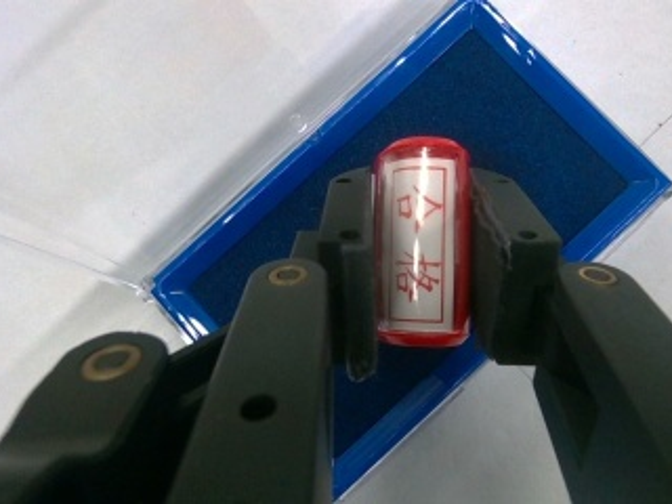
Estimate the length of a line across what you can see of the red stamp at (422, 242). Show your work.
Actual span ≈ 4.7 cm
Endpoints: (422, 137), (422, 345)
Span in pixels = 345 - 137 = 208 px
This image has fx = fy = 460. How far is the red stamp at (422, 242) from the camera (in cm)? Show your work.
Distance from the camera = focal length · actual span / span in pixels = 460 · 4.7 / 208 = 10.4 cm
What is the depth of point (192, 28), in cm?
15.5
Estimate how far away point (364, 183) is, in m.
0.106
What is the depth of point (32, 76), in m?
0.155
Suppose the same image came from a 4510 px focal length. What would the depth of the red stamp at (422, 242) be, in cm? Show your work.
Distance from the camera = focal length · actual span / span in pixels = 4510 · 4.7 / 208 = 101.9 cm
